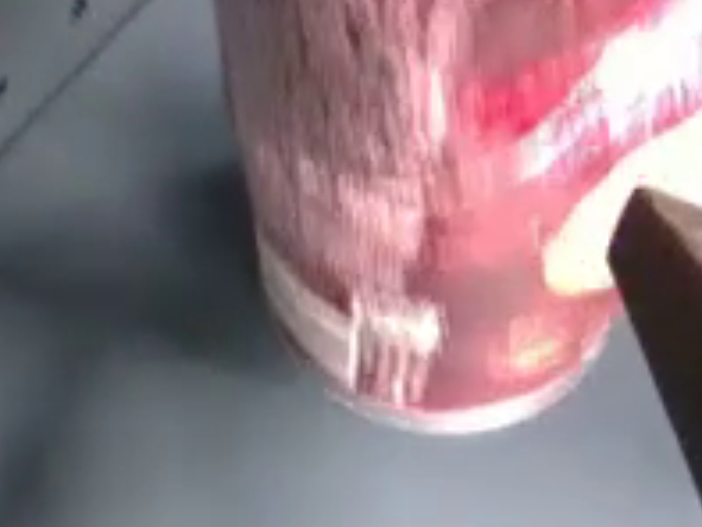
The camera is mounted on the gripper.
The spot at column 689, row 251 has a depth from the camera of 11.8 cm.
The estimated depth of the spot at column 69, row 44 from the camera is 24.0 cm.
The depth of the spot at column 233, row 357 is 22.6 cm.
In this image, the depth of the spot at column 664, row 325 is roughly 12.3 cm.
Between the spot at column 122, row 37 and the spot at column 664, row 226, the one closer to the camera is the spot at column 664, row 226.
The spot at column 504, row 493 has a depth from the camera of 22.1 cm.
